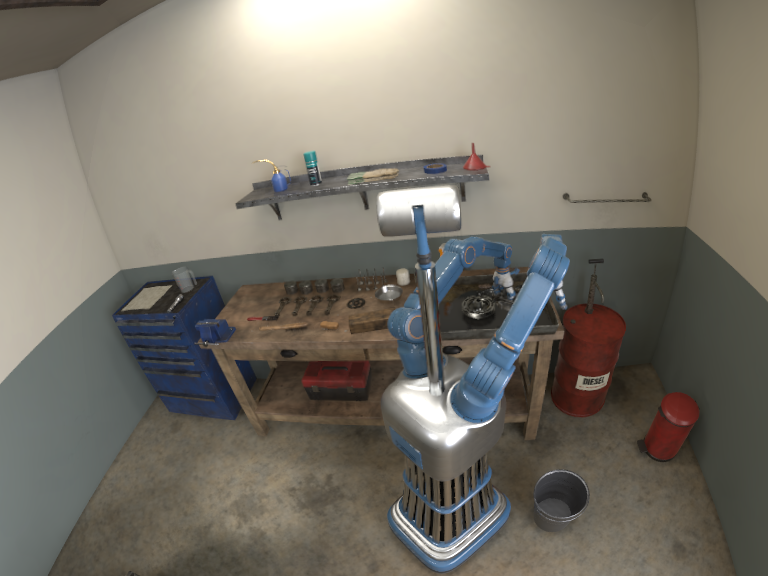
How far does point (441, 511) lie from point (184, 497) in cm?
172.4

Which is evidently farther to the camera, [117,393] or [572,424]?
[117,393]

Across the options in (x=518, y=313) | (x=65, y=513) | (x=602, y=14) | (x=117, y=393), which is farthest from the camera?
(x=117, y=393)

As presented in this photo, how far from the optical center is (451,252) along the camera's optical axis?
4.451ft

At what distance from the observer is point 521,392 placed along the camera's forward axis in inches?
84.33

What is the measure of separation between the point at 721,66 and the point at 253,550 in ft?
11.585

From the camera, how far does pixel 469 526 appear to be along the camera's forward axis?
4.869 feet

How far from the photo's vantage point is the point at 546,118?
1.697 metres

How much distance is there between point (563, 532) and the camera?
1545 millimetres

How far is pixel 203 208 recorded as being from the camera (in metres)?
2.227

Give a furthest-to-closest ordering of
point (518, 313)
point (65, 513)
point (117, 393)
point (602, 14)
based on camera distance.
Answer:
point (117, 393) > point (65, 513) > point (602, 14) > point (518, 313)

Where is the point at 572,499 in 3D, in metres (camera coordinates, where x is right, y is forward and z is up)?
(0.976, 1.624, -1.095)

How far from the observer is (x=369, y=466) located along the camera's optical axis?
214.2cm

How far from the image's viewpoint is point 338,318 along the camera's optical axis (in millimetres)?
1978

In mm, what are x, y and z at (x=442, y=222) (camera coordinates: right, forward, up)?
(138, 893, 154)

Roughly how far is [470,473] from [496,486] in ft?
2.395

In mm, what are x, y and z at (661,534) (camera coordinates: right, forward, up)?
(1439, 1341, -1278)

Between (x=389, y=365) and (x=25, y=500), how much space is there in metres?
2.701

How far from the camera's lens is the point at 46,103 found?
5.694ft

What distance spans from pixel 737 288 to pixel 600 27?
1472mm

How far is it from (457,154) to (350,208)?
658 millimetres

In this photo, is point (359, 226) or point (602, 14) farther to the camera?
point (359, 226)

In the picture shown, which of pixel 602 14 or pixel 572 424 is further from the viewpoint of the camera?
pixel 572 424
